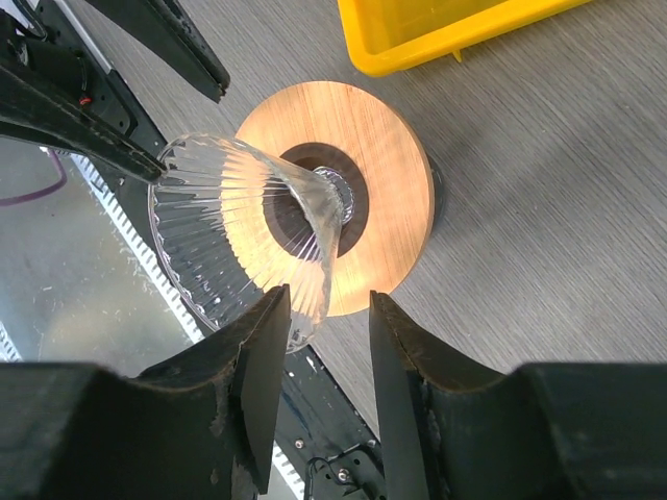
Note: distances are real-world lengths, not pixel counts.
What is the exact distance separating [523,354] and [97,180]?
0.493 meters

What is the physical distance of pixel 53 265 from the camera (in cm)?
55.3

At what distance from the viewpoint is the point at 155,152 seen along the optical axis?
1.454 ft

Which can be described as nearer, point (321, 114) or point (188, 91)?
point (321, 114)

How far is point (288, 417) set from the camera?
0.418m

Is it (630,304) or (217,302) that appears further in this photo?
(630,304)

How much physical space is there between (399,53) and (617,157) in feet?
0.521

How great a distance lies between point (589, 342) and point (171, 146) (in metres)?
0.300

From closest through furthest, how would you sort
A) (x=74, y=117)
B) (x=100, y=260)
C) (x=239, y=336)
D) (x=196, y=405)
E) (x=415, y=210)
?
(x=196, y=405) → (x=239, y=336) → (x=74, y=117) → (x=415, y=210) → (x=100, y=260)

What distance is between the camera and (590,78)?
0.265 m

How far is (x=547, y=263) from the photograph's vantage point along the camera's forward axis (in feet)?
0.966

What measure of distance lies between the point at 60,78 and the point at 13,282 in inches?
13.65

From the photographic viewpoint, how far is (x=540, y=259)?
0.296 meters

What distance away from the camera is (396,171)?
18.8cm

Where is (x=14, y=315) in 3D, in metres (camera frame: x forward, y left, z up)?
(0.619, 0.492, -0.100)

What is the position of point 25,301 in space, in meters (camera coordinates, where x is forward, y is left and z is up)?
(0.600, 0.460, -0.077)

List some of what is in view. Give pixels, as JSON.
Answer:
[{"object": "ring", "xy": [406, 198]}]

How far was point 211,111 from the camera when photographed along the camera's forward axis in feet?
1.319
